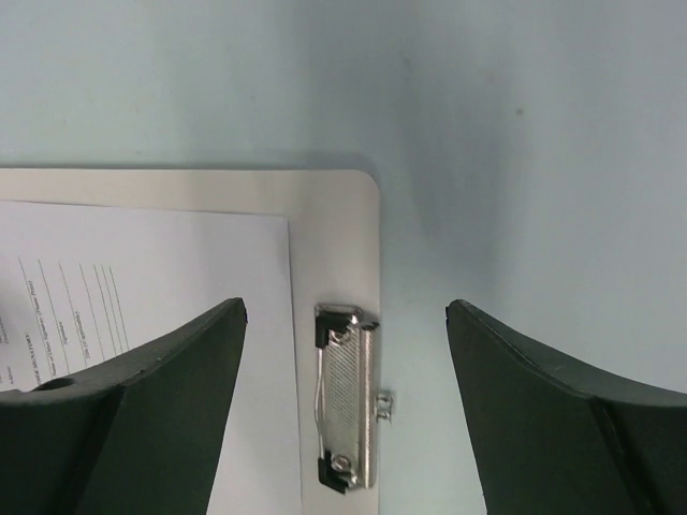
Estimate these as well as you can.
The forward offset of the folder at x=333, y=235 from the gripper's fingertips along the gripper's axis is 3.9 cm.
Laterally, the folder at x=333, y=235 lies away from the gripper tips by 0.5 cm left.
